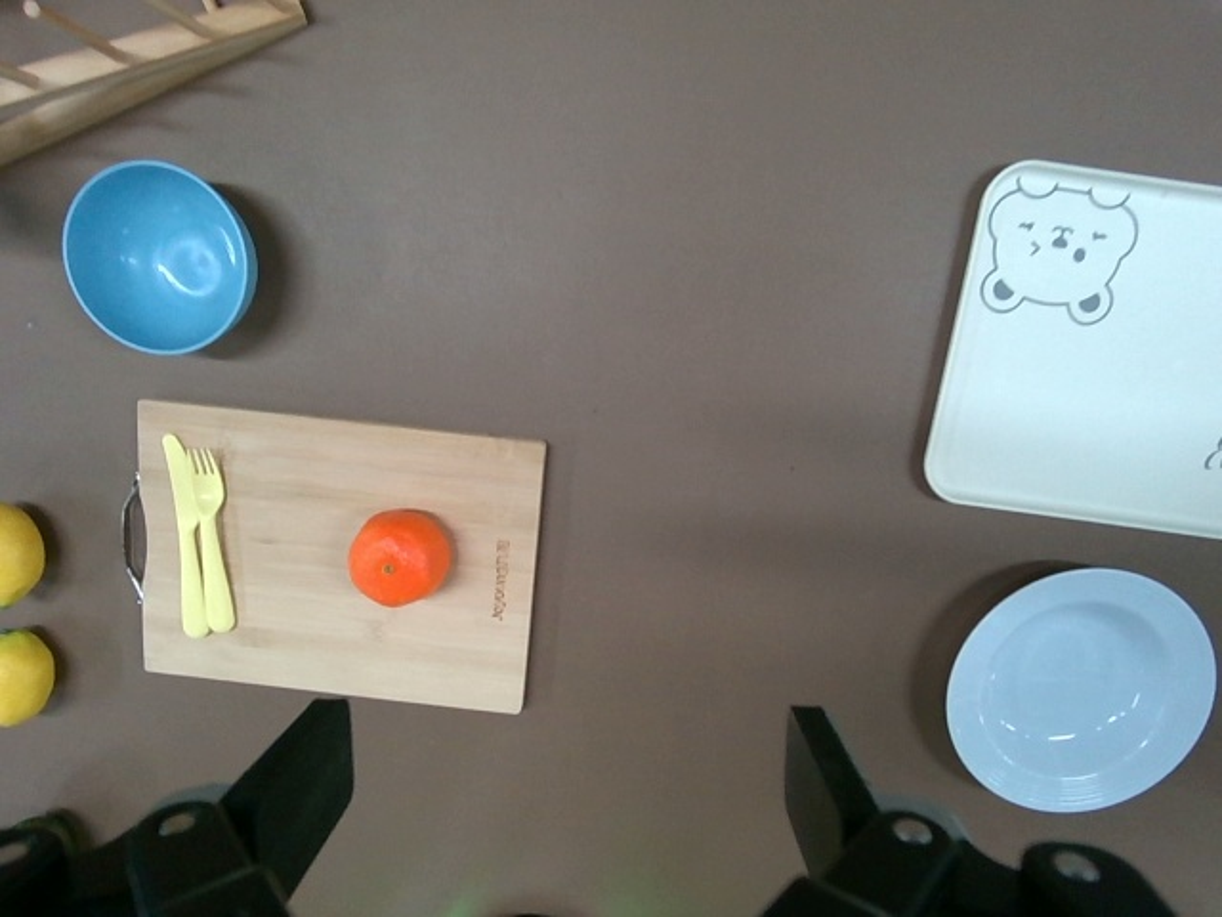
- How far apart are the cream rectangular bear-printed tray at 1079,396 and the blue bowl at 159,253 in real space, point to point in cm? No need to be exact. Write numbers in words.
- Seventy-three centimetres.
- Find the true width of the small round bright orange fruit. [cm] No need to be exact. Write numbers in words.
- Eight centimetres.
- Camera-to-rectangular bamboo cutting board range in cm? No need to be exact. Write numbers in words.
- Sixty centimetres.
